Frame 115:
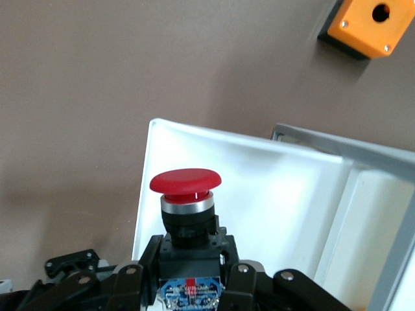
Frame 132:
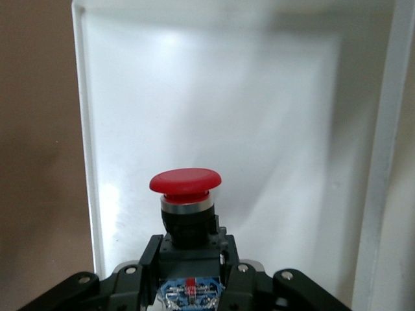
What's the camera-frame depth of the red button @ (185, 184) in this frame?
Roughly 13.3 cm.
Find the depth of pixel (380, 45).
17.4 cm or so.
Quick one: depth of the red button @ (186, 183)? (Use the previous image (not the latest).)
Around 13.3 cm.
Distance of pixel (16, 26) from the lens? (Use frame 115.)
Estimated at 36.0 cm.
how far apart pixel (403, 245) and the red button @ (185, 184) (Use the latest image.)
Estimated: 19.9 cm.
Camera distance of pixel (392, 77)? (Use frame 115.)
It's about 38.0 cm away.
